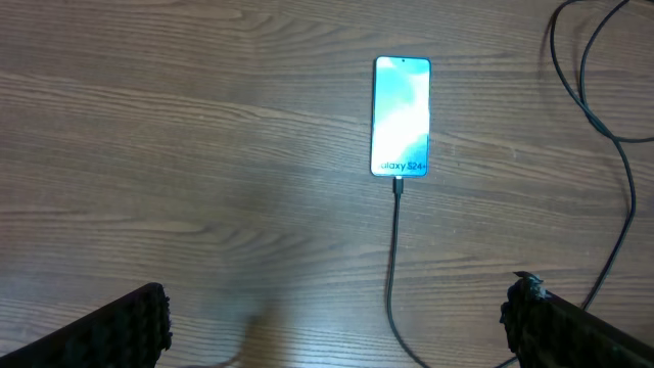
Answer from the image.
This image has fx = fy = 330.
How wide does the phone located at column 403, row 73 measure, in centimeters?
7.5 centimeters
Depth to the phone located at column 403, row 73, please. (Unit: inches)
17.2 inches
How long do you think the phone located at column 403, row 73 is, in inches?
6.2 inches
